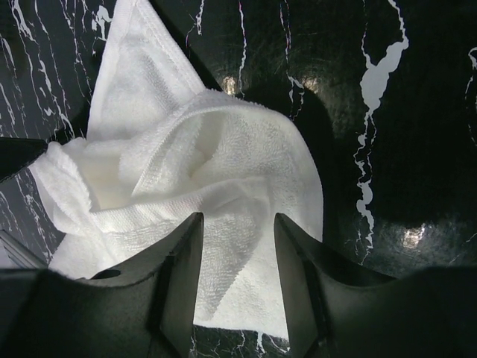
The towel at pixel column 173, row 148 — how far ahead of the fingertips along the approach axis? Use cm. 3.5 cm.
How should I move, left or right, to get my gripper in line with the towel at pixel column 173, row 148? Left.
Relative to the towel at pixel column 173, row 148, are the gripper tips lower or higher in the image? Lower.
